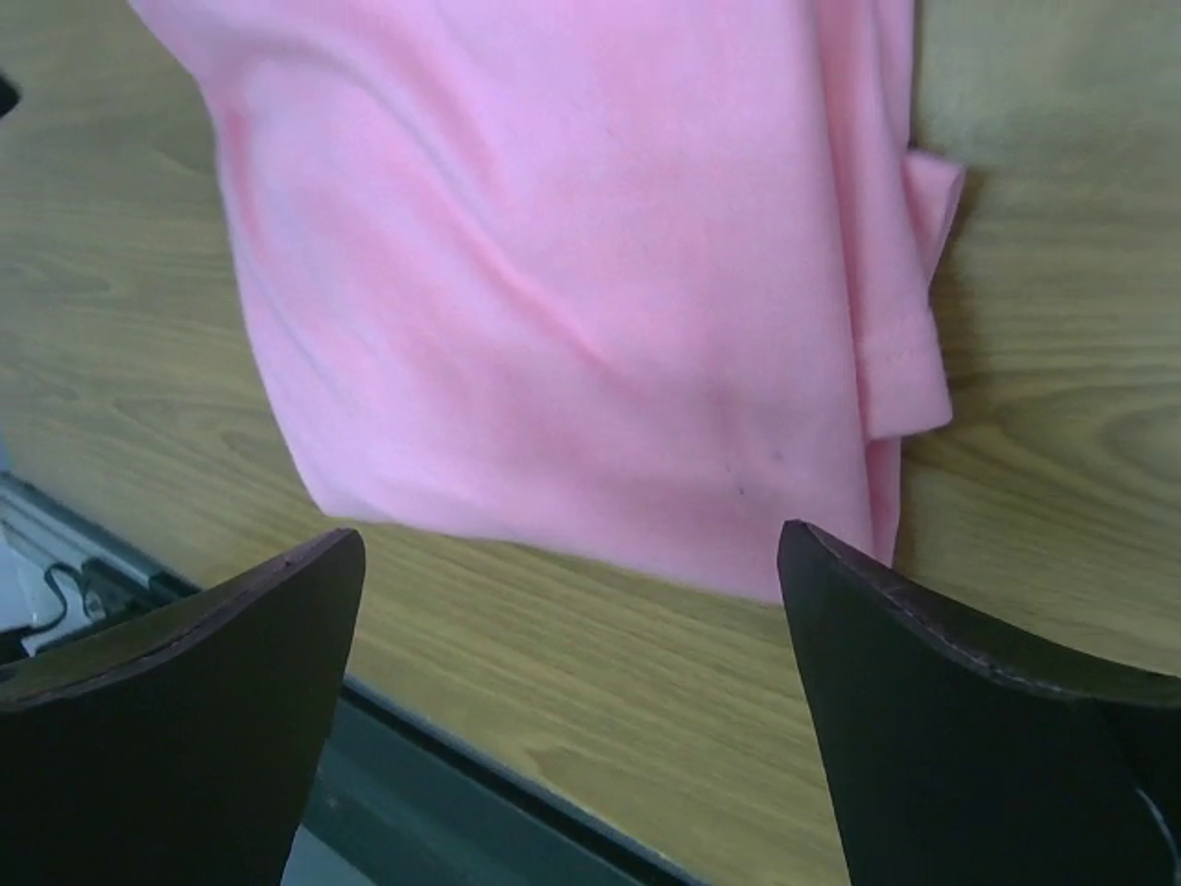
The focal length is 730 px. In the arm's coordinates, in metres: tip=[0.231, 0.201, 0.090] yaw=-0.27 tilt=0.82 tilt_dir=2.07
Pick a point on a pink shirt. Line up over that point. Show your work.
Pink shirt: at (584, 263)
Going straight down, the gripper lands at: (674, 482)
Error right in the picture ≈ -0.025 m
Error up in the picture ≈ 0.052 m
Picture right, in the arm's axes = (cos(yaw), sin(yaw)) = (cos(-0.27), sin(-0.27)) = (0.964, -0.267)
Picture up, in the arm's axes = (-sin(yaw), cos(yaw)) = (0.267, 0.964)
Move = error right × picture right + error up × picture up = -0.025 × (0.964, -0.267) + 0.052 × (0.267, 0.964) = (-0.010, 0.057) m
Goal = tip + move = (0.231, 0.201) + (-0.010, 0.057) = (0.221, 0.258) m
Length of the move = √((-0.010)² + 0.057²) = 0.058 m
Lined up already (within 0.02 m)? 0.058 ≥ 0.02, so no
